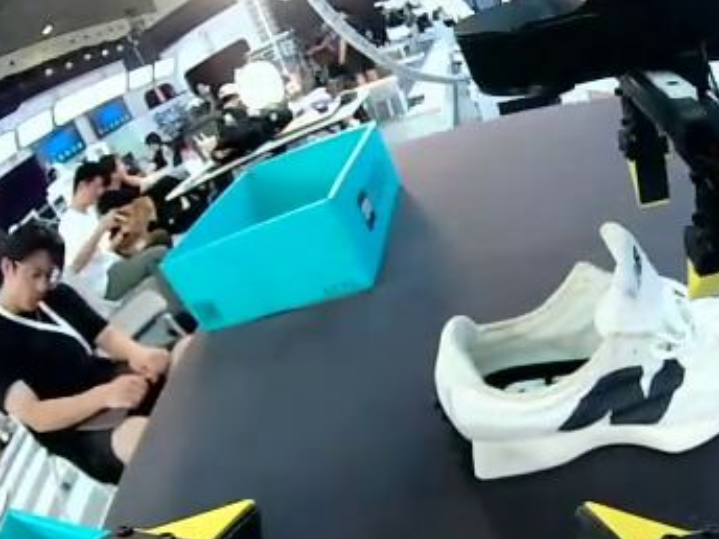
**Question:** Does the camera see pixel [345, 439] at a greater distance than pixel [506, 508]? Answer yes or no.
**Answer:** yes

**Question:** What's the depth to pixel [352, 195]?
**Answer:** ~59.9 centimeters

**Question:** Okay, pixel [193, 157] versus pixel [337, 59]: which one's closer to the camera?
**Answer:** pixel [193, 157]

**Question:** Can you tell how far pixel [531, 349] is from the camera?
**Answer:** ~31.4 centimeters

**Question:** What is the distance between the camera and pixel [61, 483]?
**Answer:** ~187.8 centimeters

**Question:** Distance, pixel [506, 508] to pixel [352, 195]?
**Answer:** ~44.1 centimeters

